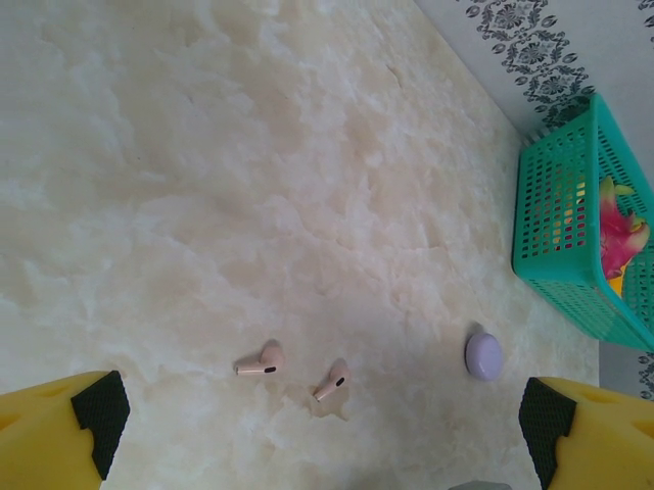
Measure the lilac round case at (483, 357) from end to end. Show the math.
Actual span ≈ 4.6 cm
Opposite edges: (483, 333), (483, 380)
Span in the image = 380 − 333 = 47 px
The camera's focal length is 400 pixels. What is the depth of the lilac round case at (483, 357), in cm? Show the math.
Distance = focal length × actual span / span in the image = 400 × 4.6 / 47 = 39.1 cm
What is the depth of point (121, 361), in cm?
20.5
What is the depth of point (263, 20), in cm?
29.8
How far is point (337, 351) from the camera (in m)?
0.301
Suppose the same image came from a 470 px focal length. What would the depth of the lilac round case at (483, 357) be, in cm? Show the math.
Distance = focal length × actual span / span in the image = 470 × 4.6 / 47 = 46.0 cm
